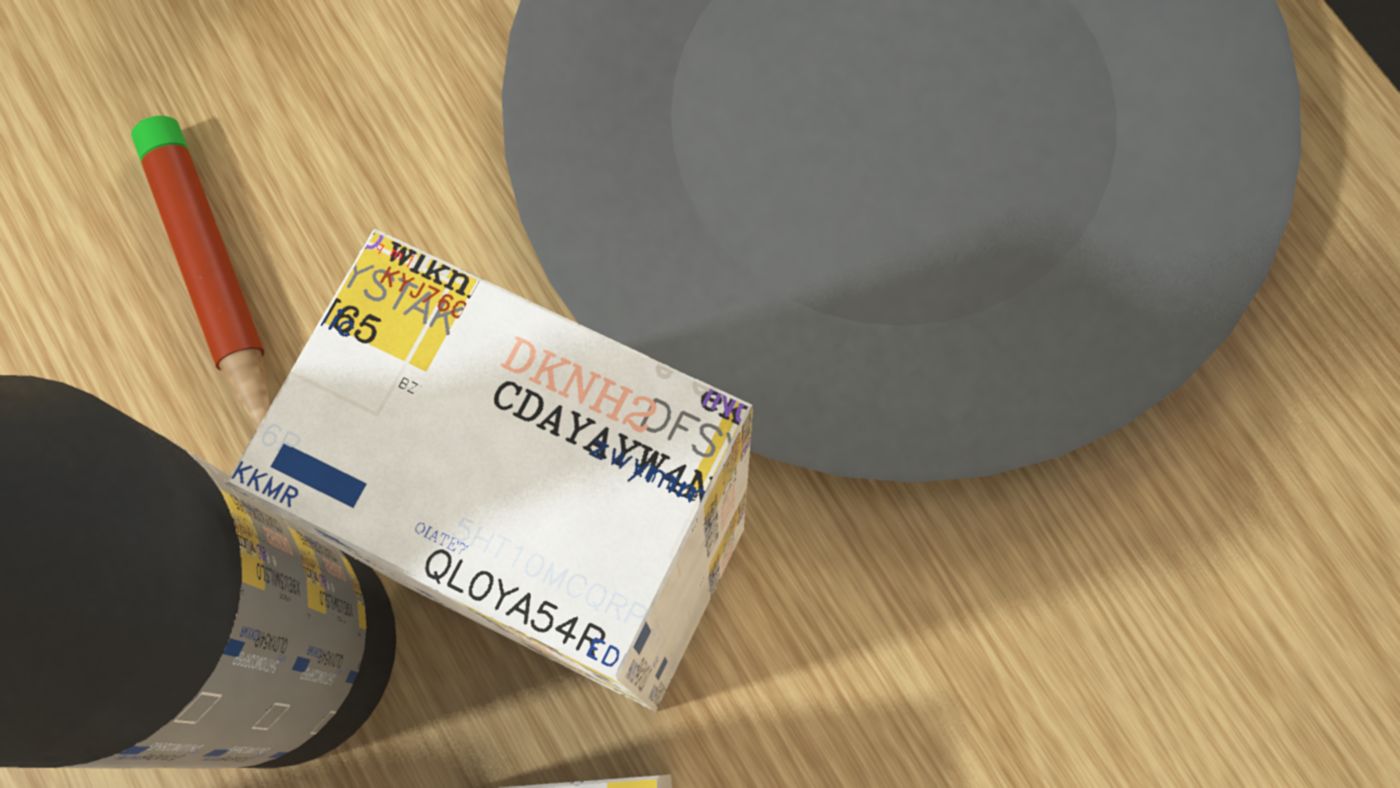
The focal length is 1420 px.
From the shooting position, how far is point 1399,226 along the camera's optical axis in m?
0.483

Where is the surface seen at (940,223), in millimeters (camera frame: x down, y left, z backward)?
(-58, -82, -482)

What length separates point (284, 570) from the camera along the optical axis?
1.117 ft

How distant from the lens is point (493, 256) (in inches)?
19.13

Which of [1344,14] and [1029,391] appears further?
[1344,14]

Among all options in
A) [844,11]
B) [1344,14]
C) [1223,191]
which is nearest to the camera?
[1223,191]

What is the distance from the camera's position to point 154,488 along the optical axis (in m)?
0.272

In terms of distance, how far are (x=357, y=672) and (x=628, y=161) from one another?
0.628 feet

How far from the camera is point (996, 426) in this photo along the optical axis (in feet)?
1.478

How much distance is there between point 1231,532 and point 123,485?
1.115 feet

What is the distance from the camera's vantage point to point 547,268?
1.518 ft

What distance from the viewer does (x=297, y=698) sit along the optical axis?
0.368 m

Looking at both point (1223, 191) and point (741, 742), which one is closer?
point (741, 742)

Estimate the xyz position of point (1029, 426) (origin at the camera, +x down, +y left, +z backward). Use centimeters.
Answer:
(1.0, -10.4, -44.9)

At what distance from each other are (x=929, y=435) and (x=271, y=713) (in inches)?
8.44

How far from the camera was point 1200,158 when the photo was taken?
0.478m

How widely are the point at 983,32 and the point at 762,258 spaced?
11.5 cm

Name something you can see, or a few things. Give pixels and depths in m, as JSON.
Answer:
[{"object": "marker", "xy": [203, 260], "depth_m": 0.470}]
